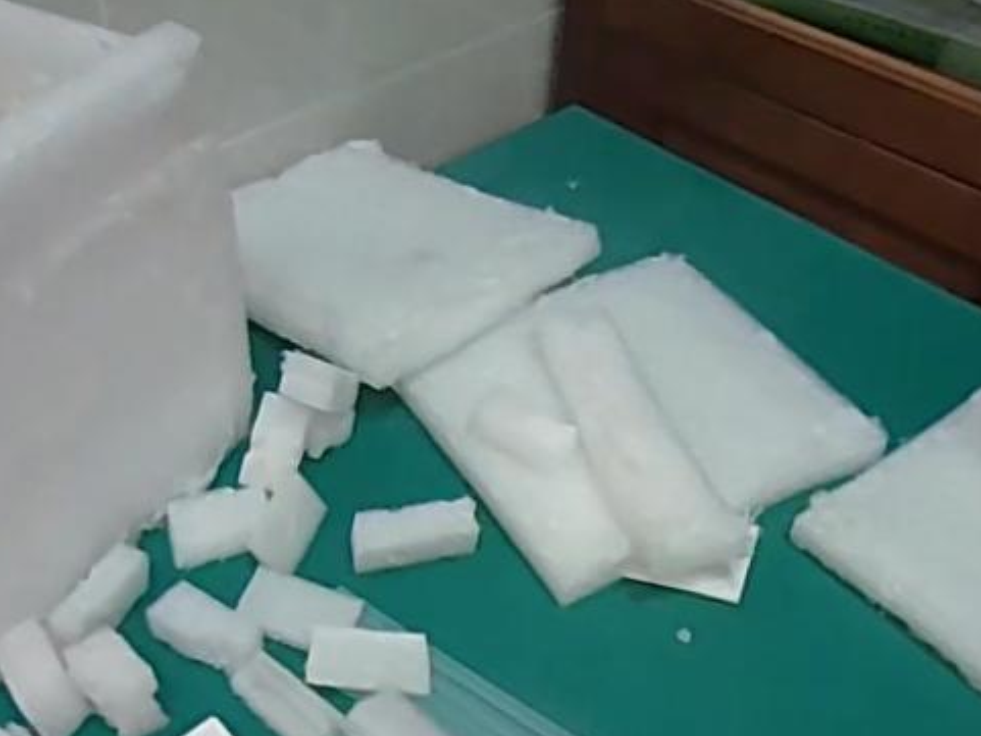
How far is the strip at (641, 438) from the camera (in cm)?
59.6
